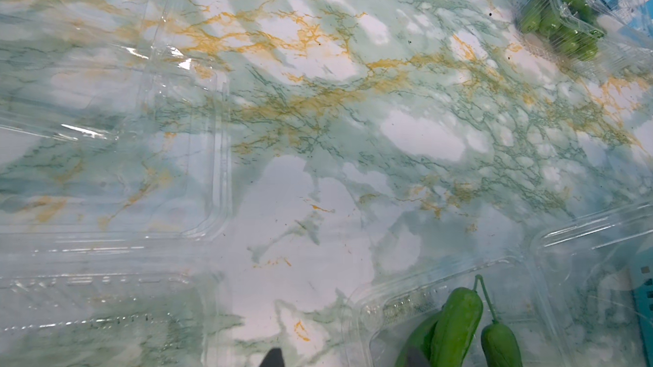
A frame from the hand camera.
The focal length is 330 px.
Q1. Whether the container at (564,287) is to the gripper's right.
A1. yes

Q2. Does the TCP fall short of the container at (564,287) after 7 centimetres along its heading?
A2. yes

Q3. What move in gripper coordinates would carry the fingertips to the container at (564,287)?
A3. right: 20.3 centimetres, down: 12.6 centimetres, forward: 15.9 centimetres

